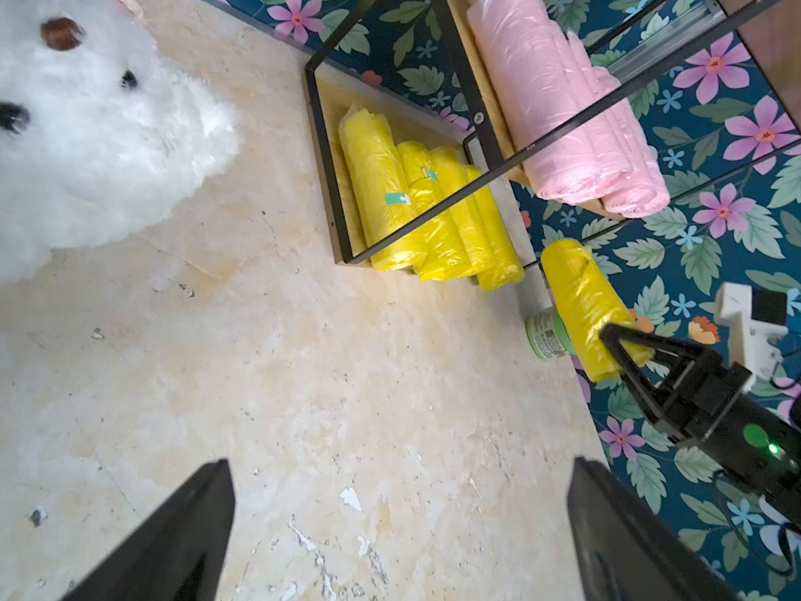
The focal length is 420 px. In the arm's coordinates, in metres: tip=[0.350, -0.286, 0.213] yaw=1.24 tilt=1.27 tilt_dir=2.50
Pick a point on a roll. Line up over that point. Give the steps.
Roll: at (364, 133)
Where the gripper would land: (122, 548)
Error right in the image: about 0.073 m
Error up in the image: about 0.303 m
Image right, in the arm's axes = (cos(yaw), sin(yaw)) = (cos(1.24), sin(1.24)) = (0.325, 0.946)
Image up, in the arm's axes = (-sin(yaw), cos(yaw)) = (-0.946, 0.325)
Move = error right * image right + error up * image up = 0.073 * (0.325, 0.946) + 0.303 * (-0.946, 0.325) = (-0.263, 0.168) m
Target = tip + move = (0.350, -0.286) + (-0.263, 0.168) = (0.087, -0.118) m
Distance to move = sqrt((-0.263)^2 + 0.168^2) = 0.312 m
Lined up before moving (within 0.02 m)? 0.312 >= 0.02, so no
